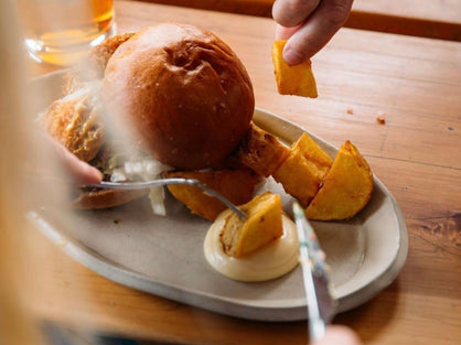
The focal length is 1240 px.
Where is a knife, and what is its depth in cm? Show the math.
Pixel: (313, 277)
Opposite edges: (297, 202), (322, 336)
Apparent span = sqrt((322 - 297)^2 + (336 - 202)^2) = 136 px
Actual span ≈ 7.4 cm
Distance = focal length * actual span / apparent span = 1240 * 7.4 / 136 = 67.5 cm
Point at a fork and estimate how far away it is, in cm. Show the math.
Pixel: (165, 183)
Opposite edges: (86, 185), (245, 214)
Apparent span = sqrt((245 - 86)^2 + (214 - 185)^2) = 162 px
Actual span ≈ 11.0 cm
Distance = focal length * actual span / apparent span = 1240 * 11.0 / 162 = 84.2 cm
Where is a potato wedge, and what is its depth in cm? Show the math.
Pixel: (218, 183)
Opposite edges: (173, 195), (256, 183)
Apparent span = sqrt((256 - 173)^2 + (195 - 183)^2) = 84 px
Actual span ≈ 5.9 cm
Distance = focal length * actual span / apparent span = 1240 * 5.9 / 84 = 87.1 cm
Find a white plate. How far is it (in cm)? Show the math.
Pixel: (185, 233)
Opposite edges: (30, 216), (404, 262)
Apparent span = sqrt((404 - 30)^2 + (262 - 216)^2) = 377 px
Actual span ≈ 26.1 cm
Distance = focal length * actual span / apparent span = 1240 * 26.1 / 377 = 85.8 cm
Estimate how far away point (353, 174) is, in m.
0.884
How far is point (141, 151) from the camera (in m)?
0.876
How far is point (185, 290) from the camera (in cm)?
81.5
